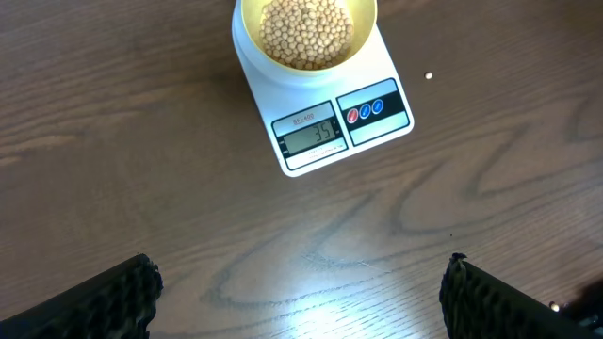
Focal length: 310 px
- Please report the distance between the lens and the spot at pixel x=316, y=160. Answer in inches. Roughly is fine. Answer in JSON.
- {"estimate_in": 13}
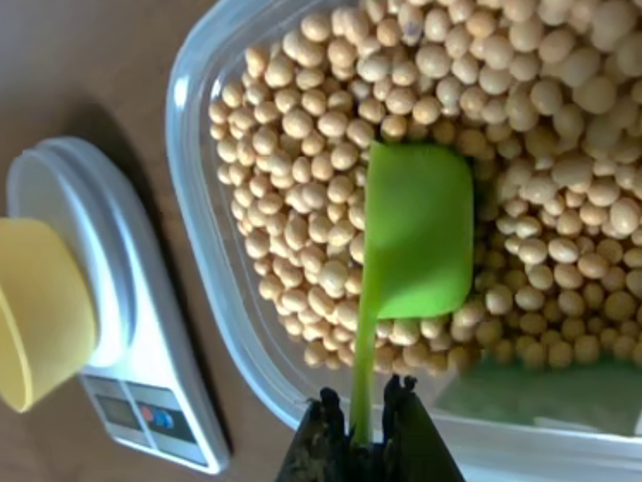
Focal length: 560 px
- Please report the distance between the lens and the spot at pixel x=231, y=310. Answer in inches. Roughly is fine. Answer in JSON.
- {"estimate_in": 7}
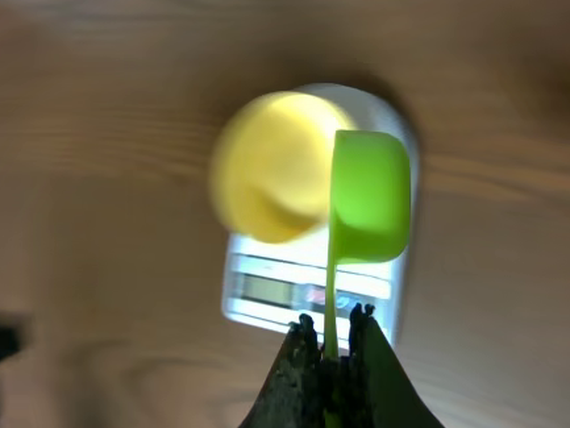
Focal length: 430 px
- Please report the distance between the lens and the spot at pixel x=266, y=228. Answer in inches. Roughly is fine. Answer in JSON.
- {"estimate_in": 14}
